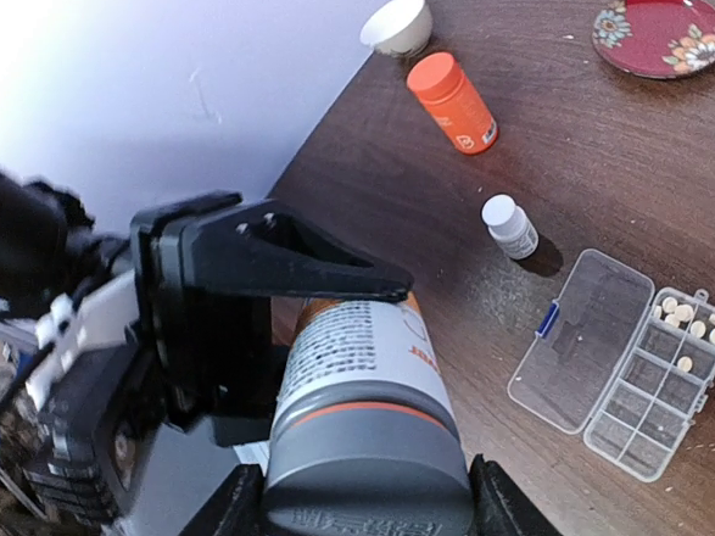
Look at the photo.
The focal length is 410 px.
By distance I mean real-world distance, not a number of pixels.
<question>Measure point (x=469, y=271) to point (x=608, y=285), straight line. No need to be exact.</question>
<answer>About 13cm.</answer>
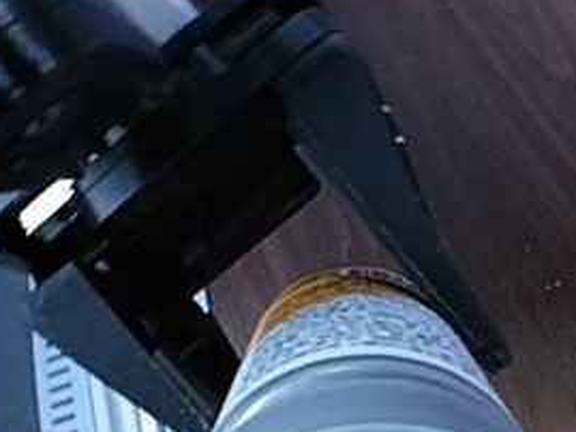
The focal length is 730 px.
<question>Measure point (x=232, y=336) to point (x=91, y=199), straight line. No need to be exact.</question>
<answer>About 28cm.</answer>
